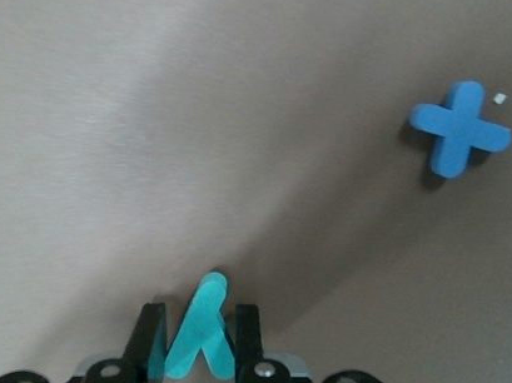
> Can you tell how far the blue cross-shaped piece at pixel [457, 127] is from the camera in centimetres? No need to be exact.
About 15 cm.
